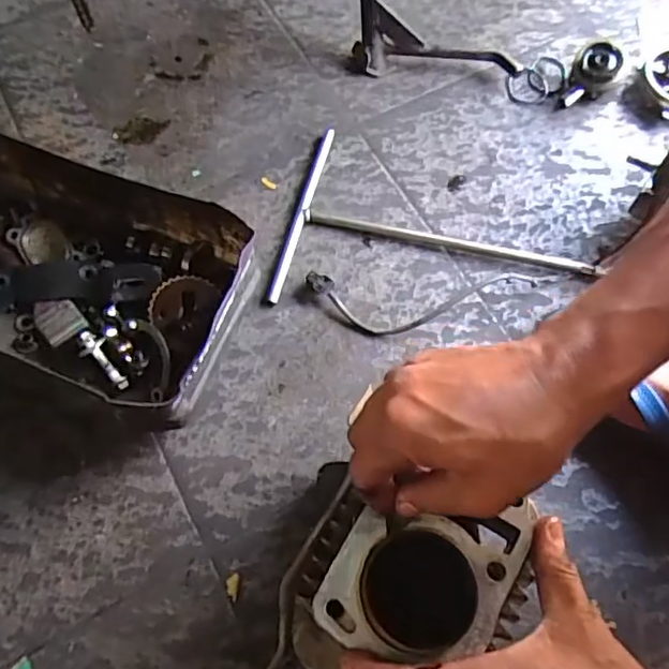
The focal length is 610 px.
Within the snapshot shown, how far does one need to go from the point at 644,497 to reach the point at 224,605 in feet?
1.080

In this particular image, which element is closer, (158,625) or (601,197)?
(158,625)

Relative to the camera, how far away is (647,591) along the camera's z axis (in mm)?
443

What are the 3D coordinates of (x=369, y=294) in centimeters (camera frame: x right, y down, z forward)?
(3.1, -3.5, 53.3)

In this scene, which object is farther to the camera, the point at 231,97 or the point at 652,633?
the point at 231,97

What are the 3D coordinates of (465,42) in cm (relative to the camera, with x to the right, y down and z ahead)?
(14.1, -31.4, 65.1)

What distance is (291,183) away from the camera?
577mm

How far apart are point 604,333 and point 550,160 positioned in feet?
1.235

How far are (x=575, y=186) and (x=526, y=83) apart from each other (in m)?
0.133

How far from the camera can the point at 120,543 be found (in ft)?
1.471

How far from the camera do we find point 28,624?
1.391ft

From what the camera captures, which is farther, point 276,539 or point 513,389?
point 276,539

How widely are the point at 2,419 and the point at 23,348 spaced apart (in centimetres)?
5.9

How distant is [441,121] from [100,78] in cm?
35.5

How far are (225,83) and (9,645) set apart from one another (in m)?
0.533

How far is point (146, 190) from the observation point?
463mm

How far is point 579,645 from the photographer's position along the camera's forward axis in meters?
0.295

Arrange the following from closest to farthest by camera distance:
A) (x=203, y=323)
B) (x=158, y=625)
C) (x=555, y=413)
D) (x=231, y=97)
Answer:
1. (x=555, y=413)
2. (x=158, y=625)
3. (x=203, y=323)
4. (x=231, y=97)

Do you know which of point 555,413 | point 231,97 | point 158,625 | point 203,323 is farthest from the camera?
point 231,97

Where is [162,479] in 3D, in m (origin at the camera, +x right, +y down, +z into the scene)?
(-0.133, 0.112, 0.467)

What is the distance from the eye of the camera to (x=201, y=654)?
1.373 ft

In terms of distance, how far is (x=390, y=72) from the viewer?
0.632 meters

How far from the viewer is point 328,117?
609 millimetres
